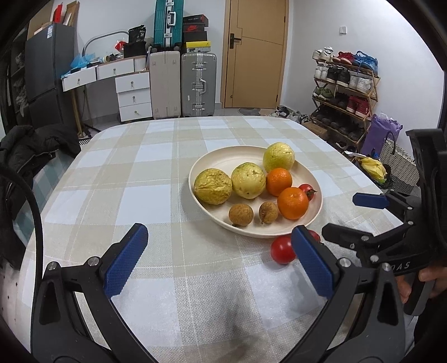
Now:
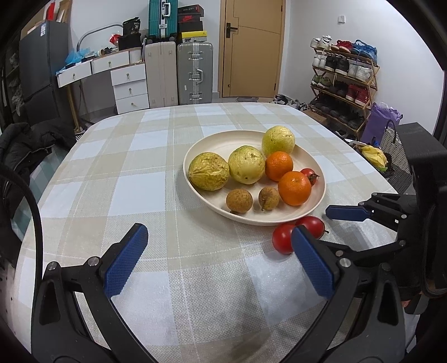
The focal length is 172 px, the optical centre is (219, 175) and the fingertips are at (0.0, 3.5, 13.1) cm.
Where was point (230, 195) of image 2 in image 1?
[232, 209]
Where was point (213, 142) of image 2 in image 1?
[217, 157]
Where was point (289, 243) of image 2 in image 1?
[286, 253]
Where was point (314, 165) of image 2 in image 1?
[312, 180]
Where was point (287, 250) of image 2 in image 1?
[284, 260]
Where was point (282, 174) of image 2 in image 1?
[282, 189]
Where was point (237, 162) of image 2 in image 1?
[239, 178]
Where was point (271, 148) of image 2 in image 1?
[272, 164]
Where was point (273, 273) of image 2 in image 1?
[270, 281]
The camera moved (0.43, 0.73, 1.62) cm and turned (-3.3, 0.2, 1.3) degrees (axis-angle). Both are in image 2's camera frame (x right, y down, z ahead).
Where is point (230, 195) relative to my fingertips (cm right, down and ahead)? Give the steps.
In image 1: (232, 209)
Lens distortion: small
Without the rotation = (232, 209) rotated by (3.3, -0.2, -1.3) degrees = (232, 199)
Shift in y = 199 − 195 = 4 px, too small to triangulate
Depth by eye ≈ 21.2 cm
Right of the camera = (x − centre x) × depth ÷ focal length = (230 − 219) × 21.2 ÷ 172 = 1.4 cm
Down from the camera = (y − centre y) × depth ÷ focal length = (195 − 175) × 21.2 ÷ 172 = 2.5 cm
Offset = (right, down, depth) − fingertips = (1.4, 2.5, 21.2) − (0.0, 3.5, 13.1) = (1.4, -1.0, 8.1) cm
If I closed now, would that point be between the fingertips? no
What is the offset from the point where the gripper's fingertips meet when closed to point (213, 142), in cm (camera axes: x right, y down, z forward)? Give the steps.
In image 1: (217, 157)
Lens distortion: small
Without the rotation = (217, 157) rotated by (3.3, -0.2, -1.3) degrees = (216, 147)
Shift in y = 147 − 142 = 5 px, too small to triangulate
Depth by eye ≈ 33.3 cm
Right of the camera ≈ -1.0 cm
Down from the camera ≈ -6.5 cm
Offset = (right, down, depth) − fingertips = (-1.0, -6.5, 33.3) − (0.0, 3.5, 13.1) = (-1.0, -10.0, 20.2) cm
If I closed now, would that point be between the fingertips? no
